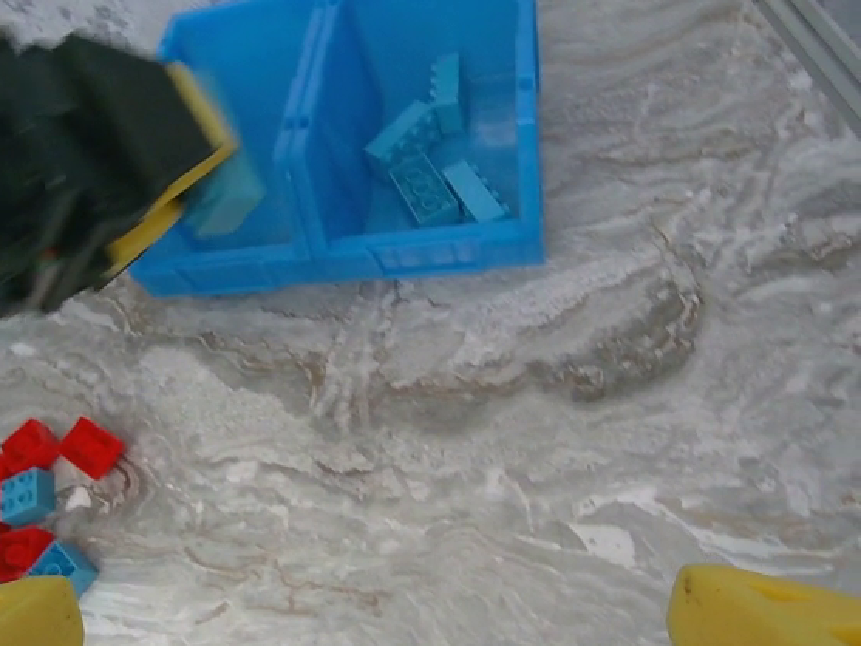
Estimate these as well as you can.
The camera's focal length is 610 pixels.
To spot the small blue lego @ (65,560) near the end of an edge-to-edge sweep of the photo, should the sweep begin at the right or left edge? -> Right.
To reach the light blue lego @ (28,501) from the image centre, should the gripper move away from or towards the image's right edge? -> Away from.
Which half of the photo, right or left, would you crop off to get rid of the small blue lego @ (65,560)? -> Left.
